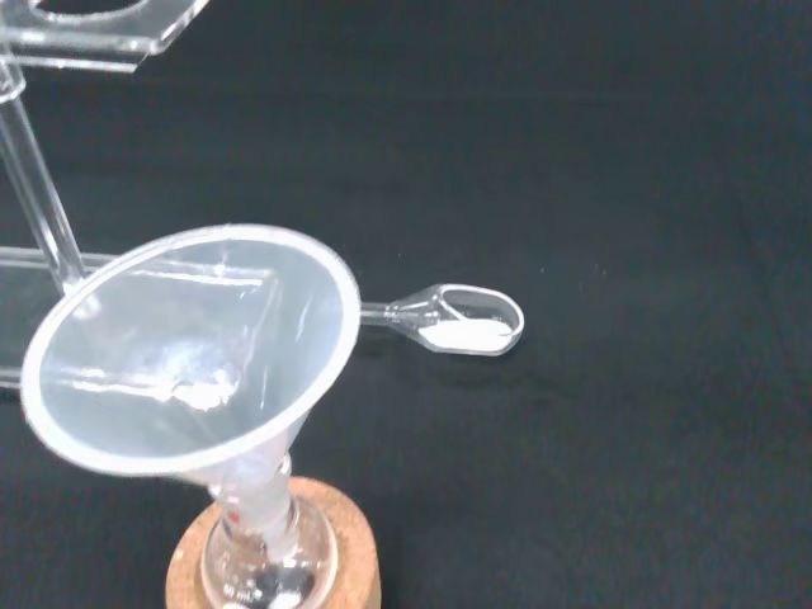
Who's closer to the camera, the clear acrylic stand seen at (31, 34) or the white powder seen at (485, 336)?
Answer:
the clear acrylic stand
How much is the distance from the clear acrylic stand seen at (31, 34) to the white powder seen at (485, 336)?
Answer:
approx. 245 mm
